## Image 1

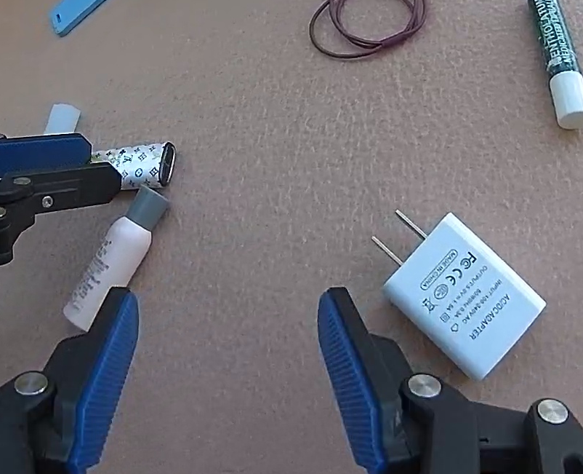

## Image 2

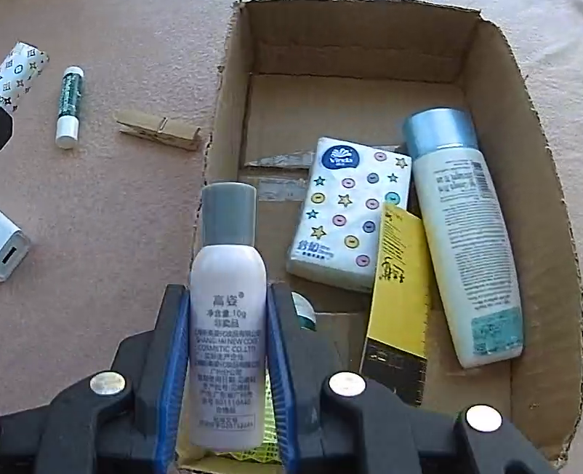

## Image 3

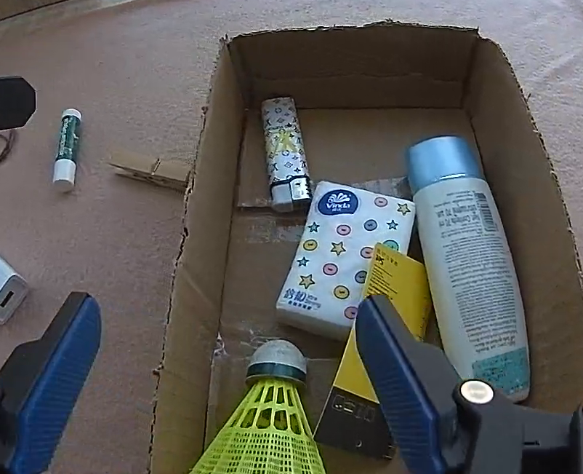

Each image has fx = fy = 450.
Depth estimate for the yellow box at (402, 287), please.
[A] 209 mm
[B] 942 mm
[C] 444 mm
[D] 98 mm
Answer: A
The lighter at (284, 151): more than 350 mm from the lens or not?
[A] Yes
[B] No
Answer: B
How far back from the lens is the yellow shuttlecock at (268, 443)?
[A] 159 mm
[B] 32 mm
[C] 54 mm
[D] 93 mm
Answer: A
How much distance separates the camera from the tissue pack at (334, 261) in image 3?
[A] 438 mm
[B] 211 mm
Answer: B
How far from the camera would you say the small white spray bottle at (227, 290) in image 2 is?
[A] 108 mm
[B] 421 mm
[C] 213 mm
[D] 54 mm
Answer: A
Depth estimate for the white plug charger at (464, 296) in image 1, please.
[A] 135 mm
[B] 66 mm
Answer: A
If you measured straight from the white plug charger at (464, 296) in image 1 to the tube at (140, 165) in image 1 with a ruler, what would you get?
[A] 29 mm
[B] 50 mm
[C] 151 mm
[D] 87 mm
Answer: C
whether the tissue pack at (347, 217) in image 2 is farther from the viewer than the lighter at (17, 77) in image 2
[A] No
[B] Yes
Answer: B
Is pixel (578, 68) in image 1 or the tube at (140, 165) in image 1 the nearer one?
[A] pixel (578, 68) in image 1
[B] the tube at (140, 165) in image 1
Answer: A
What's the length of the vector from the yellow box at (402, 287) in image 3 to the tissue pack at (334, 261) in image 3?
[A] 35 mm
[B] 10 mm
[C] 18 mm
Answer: A
